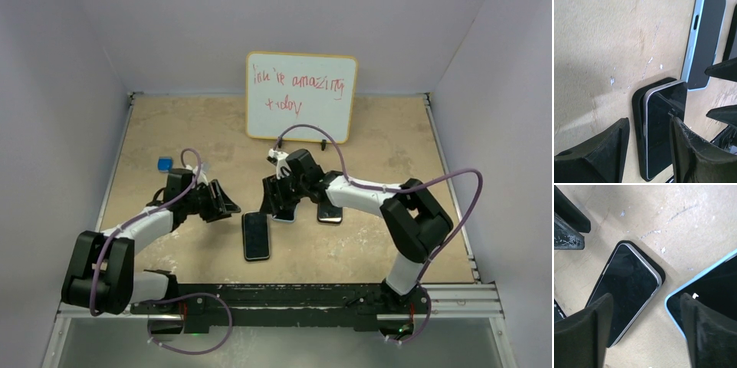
How far is it from the fingertips to the phone case near x=638, y=108? Use cm. No need to be exact.
Answer:
4
